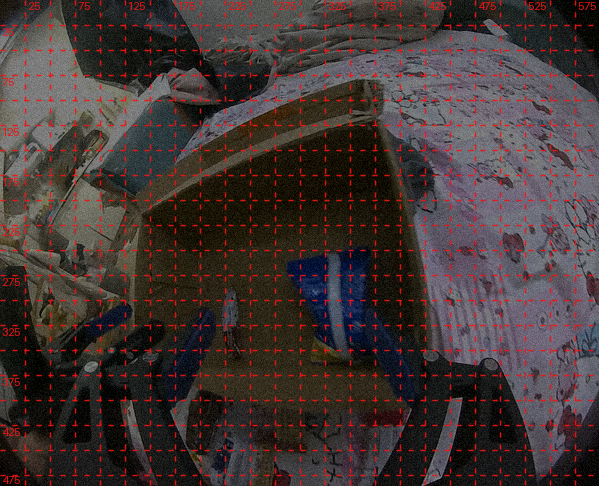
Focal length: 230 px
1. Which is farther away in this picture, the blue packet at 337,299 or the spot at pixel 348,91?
spot at pixel 348,91
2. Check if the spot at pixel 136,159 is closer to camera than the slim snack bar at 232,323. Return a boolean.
false
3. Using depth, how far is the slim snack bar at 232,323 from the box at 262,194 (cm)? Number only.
15.1
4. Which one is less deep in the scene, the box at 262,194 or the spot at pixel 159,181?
box at 262,194
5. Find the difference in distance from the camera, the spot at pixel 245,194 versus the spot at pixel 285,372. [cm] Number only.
3.0
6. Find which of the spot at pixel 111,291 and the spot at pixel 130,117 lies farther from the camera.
spot at pixel 111,291
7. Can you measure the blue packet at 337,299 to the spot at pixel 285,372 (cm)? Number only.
9.1
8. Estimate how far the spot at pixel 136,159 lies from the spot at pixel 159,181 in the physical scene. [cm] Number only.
35.6
